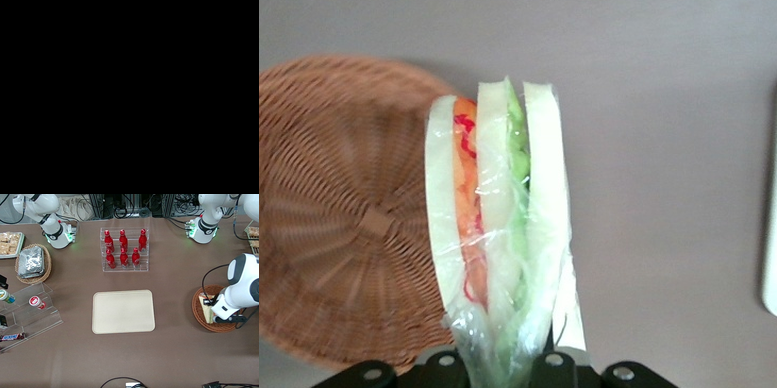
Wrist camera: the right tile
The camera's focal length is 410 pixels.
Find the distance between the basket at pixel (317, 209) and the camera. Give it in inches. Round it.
15 inches
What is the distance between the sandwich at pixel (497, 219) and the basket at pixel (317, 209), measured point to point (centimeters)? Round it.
31 centimeters
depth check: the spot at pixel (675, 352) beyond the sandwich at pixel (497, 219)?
Yes
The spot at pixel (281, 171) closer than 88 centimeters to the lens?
Yes
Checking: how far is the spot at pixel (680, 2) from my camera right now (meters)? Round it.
0.34 meters
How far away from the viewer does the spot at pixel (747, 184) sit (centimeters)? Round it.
38 centimeters
